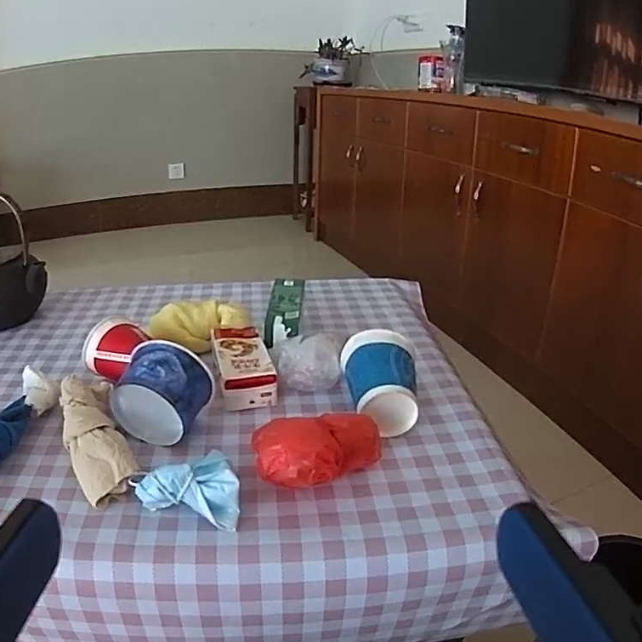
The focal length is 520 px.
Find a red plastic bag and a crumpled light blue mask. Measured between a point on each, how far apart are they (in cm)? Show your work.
Red plastic bag: pixel (315, 449), depth ≈ 35.5 cm
Crumpled light blue mask: pixel (194, 489), depth ≈ 35.9 cm
Gap across the image ≈ 9.0 cm
Depth gap = 35.9 - 35.5 = 0.4 cm
Distance = √(gap across the image² + depth gap²) = √(9.0² + 0.4²) = 9.0 cm
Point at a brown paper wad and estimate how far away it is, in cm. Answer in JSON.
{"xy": [93, 449], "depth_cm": 39.1}
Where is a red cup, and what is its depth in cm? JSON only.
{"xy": [110, 349], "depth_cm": 49.7}
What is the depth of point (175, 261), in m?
2.310
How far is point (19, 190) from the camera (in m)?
2.505
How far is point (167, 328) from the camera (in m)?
0.560
